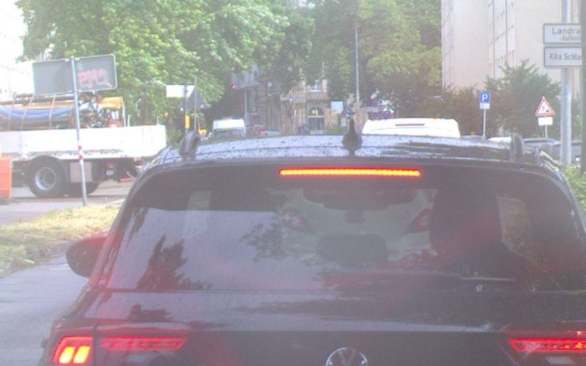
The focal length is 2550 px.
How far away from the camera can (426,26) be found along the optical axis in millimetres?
41162

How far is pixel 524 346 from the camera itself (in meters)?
6.43

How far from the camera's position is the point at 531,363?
6.45 m

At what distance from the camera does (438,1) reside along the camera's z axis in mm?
40910

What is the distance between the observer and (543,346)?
21.0 feet

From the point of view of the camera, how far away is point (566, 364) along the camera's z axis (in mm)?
6373
